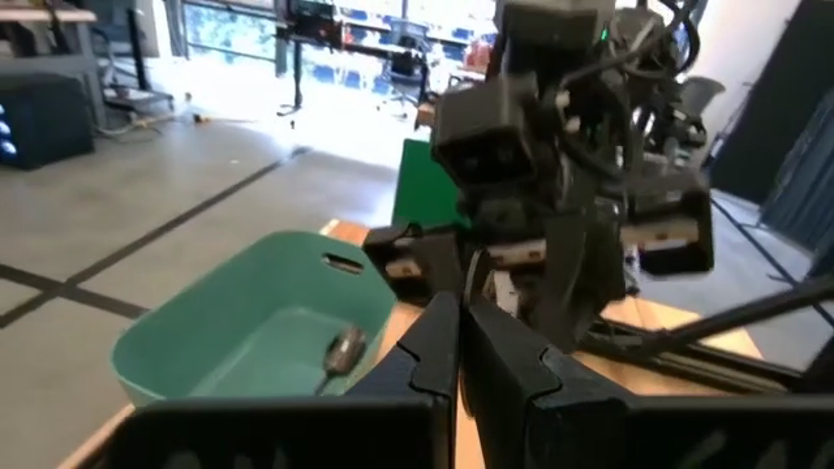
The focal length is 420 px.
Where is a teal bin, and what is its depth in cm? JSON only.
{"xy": [232, 340], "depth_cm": 48.8}
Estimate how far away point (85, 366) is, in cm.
136.5
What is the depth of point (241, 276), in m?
0.487
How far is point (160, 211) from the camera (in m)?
2.285
